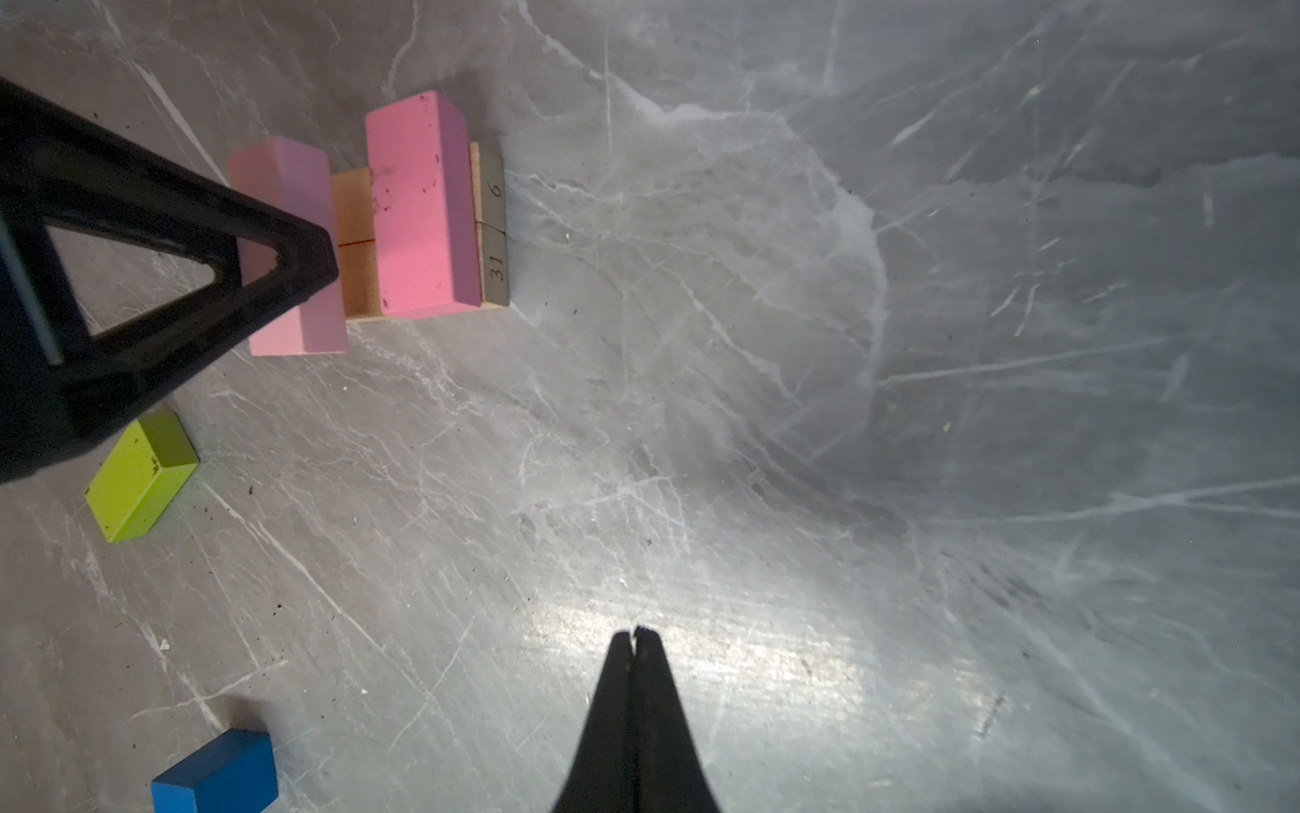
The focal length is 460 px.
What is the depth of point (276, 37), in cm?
19.5
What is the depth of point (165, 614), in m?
0.238
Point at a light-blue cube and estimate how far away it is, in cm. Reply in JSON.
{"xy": [223, 780], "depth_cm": 19.9}
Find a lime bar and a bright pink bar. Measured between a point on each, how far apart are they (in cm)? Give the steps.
Lime bar: pixel (146, 469), depth ≈ 21.2 cm
Bright pink bar: pixel (417, 133), depth ≈ 14.0 cm
Difference across the image ≈ 19.3 cm
Depth difference = 21.2 − 14.0 = 7.2 cm
Straight-line distance = √(difference across the image² + depth difference²) = √(19.3² + 7.2²) = 20.6 cm
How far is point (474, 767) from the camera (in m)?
0.181
